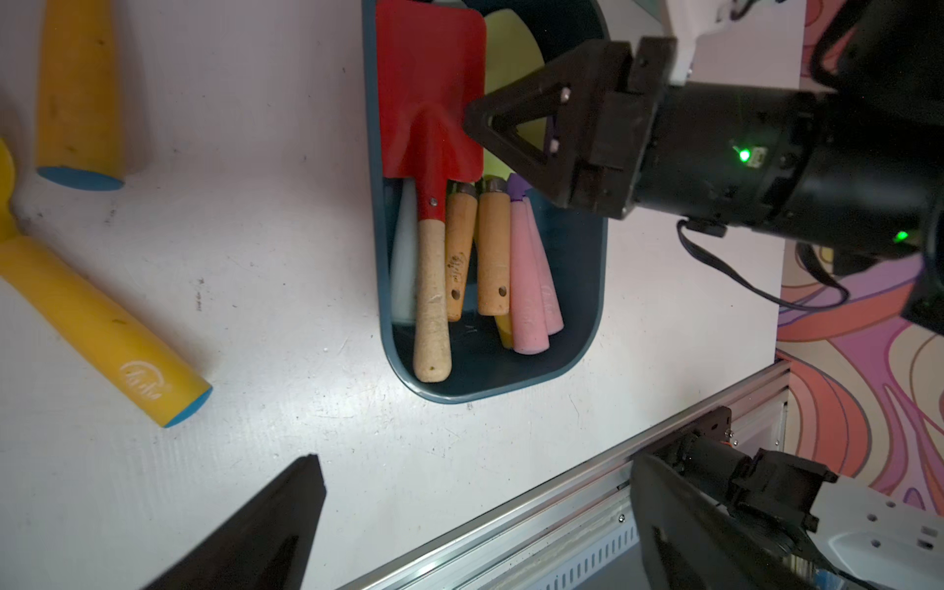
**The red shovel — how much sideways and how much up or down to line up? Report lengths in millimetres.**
24 to the left, 122 up

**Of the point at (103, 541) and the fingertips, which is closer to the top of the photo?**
the fingertips

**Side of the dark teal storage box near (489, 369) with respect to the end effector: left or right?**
right

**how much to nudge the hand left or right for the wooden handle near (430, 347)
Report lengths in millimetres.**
24 to the left

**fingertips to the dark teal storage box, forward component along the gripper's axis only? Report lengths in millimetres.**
117

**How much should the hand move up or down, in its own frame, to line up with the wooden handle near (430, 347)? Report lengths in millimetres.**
23 down

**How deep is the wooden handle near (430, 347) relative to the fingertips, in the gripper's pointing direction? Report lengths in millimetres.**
91

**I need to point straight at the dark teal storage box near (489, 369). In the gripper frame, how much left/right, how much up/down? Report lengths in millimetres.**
11 to the right, 60 down

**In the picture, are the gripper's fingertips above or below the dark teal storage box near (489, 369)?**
below

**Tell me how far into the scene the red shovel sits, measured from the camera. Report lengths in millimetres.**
188

